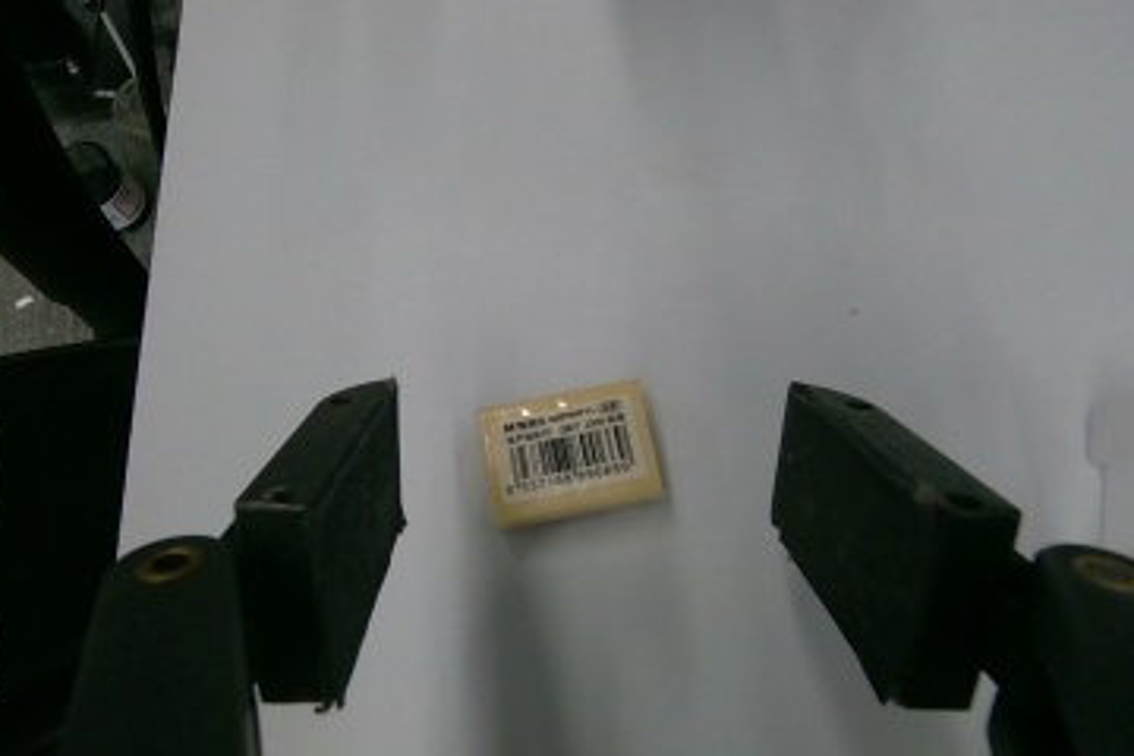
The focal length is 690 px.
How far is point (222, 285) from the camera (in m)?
0.164
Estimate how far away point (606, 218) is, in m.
0.159
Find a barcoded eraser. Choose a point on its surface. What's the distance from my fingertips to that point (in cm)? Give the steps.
Where the fingertips would meet: pixel (576, 417), depth ≈ 11.2 cm
Barcoded eraser: pixel (565, 442), depth ≈ 13.0 cm
Forward = object depth − fingertip depth = 13.0 − 11.2 = 1.8 cm
Right of the fingertips ≈ -0.1 cm
Down from the fingertips ≈ 0.6 cm
Distance = √(forward² + right² + down²) = √(1.8² + (-0.1)² + 0.6²) = 1.9 cm
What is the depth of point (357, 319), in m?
0.157
